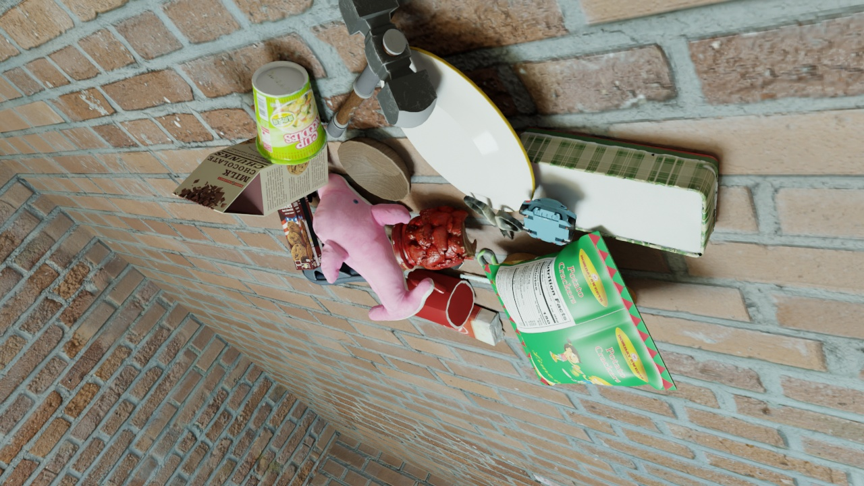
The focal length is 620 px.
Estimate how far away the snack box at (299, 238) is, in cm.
106.6
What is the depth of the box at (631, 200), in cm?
65.1
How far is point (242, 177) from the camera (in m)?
0.842
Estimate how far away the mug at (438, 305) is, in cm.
106.1
